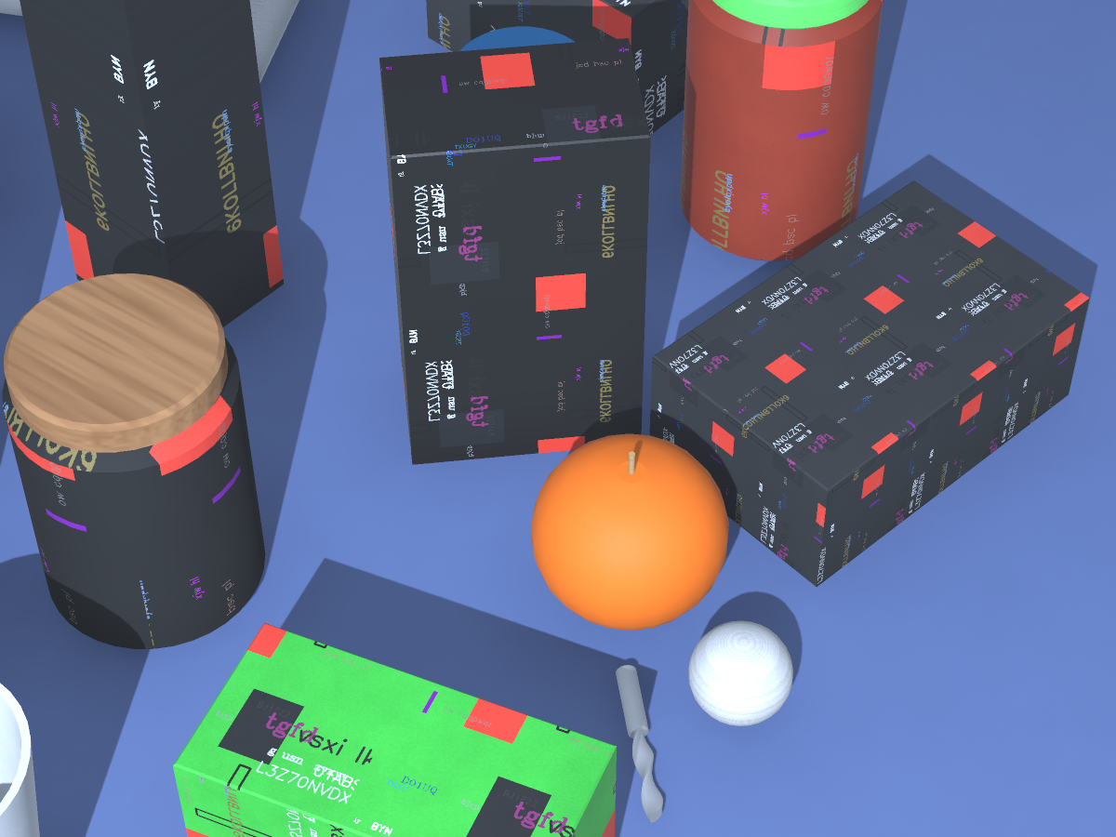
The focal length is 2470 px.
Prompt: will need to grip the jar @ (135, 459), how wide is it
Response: 8.6 centimeters

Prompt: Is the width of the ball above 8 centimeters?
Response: no

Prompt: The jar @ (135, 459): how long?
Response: 14.8 centimeters

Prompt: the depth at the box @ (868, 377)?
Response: 98.8 centimeters

